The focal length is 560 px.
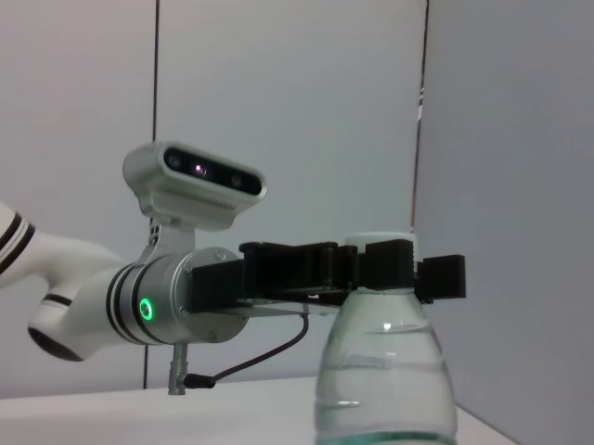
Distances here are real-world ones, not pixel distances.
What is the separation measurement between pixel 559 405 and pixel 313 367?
1.192 ft

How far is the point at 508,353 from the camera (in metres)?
0.69

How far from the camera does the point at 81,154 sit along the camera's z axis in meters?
0.73

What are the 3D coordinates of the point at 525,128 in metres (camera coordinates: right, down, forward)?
(0.259, -0.112, 0.661)

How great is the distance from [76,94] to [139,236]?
20.0 centimetres

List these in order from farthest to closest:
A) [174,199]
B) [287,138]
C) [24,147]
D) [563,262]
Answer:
[287,138] > [24,147] > [563,262] > [174,199]

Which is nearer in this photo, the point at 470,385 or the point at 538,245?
the point at 538,245

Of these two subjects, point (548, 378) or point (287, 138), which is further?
point (287, 138)

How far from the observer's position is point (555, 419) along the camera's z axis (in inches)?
24.15

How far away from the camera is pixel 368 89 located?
849 millimetres

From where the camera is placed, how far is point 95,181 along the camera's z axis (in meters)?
0.74

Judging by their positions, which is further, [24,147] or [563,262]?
[24,147]

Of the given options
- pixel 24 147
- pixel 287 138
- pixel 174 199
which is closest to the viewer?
pixel 174 199

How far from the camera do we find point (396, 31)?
0.85 m

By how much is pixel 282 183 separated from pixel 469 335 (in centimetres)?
33.5

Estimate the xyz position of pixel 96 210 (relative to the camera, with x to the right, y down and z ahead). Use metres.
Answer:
(-0.274, -0.017, 0.747)

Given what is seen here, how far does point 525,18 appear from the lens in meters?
0.66

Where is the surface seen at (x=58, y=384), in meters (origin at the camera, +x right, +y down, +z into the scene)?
(-0.324, 0.212, 0.749)

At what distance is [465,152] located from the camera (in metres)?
0.77

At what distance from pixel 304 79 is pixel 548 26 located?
329 millimetres

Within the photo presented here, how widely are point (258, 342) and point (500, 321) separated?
34.2cm

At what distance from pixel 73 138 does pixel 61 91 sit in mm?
60

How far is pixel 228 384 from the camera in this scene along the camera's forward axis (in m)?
0.79
